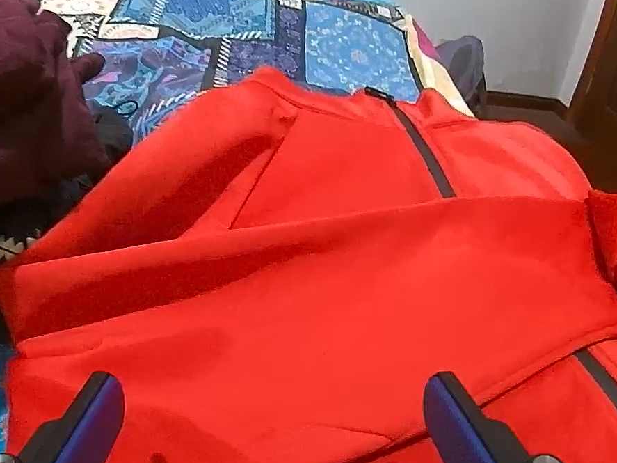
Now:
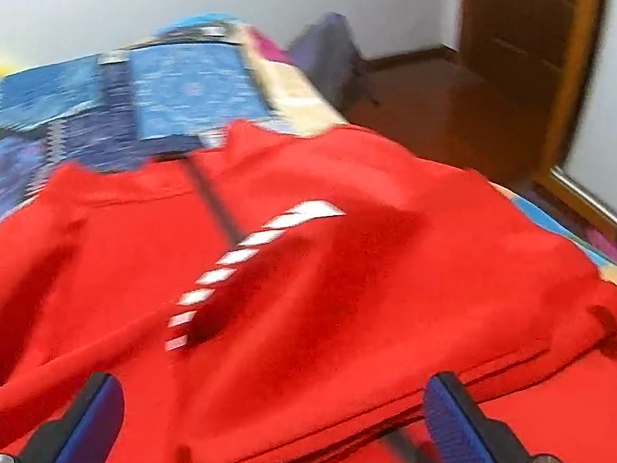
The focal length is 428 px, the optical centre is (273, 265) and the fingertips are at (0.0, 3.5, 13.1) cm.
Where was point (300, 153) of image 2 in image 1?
[494, 131]
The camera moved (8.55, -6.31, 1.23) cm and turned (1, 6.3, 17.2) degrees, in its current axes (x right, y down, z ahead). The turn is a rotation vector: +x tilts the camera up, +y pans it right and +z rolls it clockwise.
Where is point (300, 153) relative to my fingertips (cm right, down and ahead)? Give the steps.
Match in image 1: (494, 131)
Lens distortion: too large to triangulate
Depth: about 30.5 cm
Right of the camera = (x - centre x) * depth / focal length = (300 - 273) * 30.5 / 428 = 1.9 cm
Down from the camera = (y - centre y) * depth / focal length = (153 - 265) * 30.5 / 428 = -8.0 cm
Offset = (right, down, depth) - fingertips = (1.9, -8.0, 30.5) - (0.0, 3.5, 13.1) = (1.9, -11.5, 17.4) cm
Between the fingers? no
